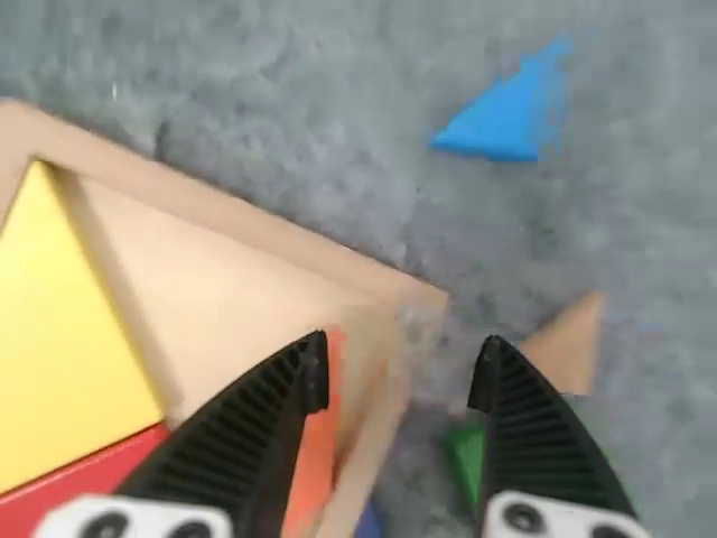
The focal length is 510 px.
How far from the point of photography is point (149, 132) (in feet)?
0.47

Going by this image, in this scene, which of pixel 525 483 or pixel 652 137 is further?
pixel 652 137

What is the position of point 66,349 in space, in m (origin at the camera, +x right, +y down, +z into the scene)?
(-0.073, 0.022, 0.131)

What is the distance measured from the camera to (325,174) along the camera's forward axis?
155mm

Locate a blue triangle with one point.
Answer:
(510, 107)

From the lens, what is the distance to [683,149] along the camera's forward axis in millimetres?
188

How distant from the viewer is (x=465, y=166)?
0.17 metres

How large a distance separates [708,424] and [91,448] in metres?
0.22

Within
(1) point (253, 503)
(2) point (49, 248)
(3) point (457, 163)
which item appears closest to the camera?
(1) point (253, 503)

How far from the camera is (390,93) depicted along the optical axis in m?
0.16

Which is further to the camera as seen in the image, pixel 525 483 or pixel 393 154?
pixel 393 154

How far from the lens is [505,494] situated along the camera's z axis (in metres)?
0.08

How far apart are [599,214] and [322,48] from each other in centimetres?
11.1

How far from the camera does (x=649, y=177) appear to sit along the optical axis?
7.31 inches

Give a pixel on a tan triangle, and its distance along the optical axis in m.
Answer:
(571, 337), 0.169 m

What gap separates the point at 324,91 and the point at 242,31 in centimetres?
2.8

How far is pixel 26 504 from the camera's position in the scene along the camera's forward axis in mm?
129

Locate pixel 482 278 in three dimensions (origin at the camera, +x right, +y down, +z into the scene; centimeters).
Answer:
(4.3, 0.5, 17.1)
